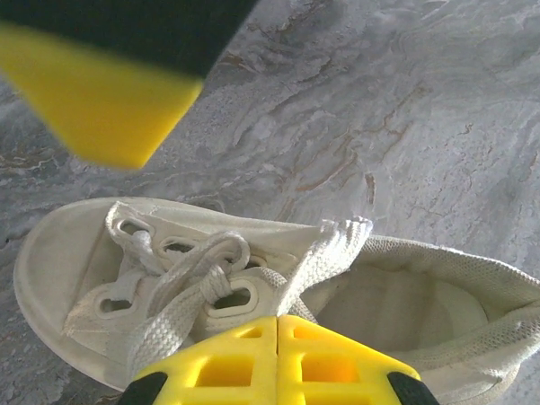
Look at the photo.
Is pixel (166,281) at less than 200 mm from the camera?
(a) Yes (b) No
(a) Yes
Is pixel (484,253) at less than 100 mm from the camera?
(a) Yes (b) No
(b) No
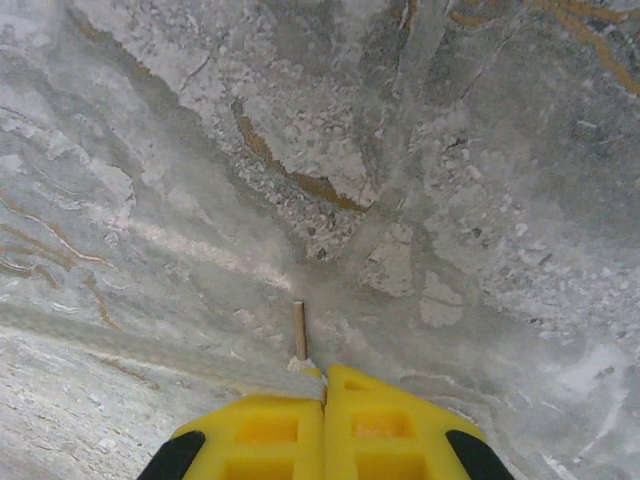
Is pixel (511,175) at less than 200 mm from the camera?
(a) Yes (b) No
(a) Yes
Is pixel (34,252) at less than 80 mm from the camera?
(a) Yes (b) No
(b) No
